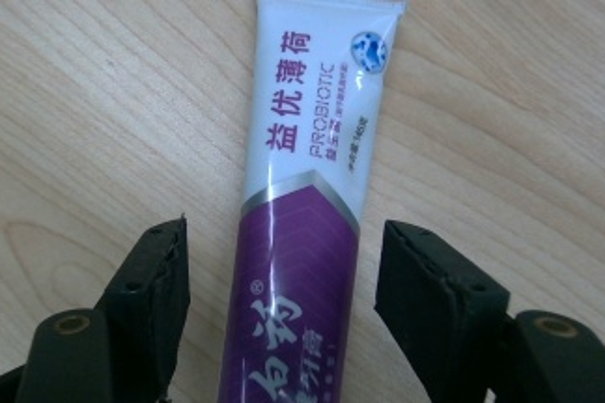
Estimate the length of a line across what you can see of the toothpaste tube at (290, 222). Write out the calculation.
Actual size ≈ 3.2 cm
Endpoints: (241, 217), (357, 229)
Size in the image = √((357 - 241)² + (229 - 217)²) = 117 px
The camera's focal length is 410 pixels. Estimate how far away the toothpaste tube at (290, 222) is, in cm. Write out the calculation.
Depth = focal length · actual size / size in the image = 410 · 3.2 / 117 = 11.2 cm
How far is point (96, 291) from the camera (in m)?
0.12
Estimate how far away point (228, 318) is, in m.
0.11
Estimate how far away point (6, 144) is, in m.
0.13
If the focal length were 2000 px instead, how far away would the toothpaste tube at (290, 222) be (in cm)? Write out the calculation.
Depth = focal length · actual size / size in the image = 2000 · 3.2 / 117 = 54.7 cm
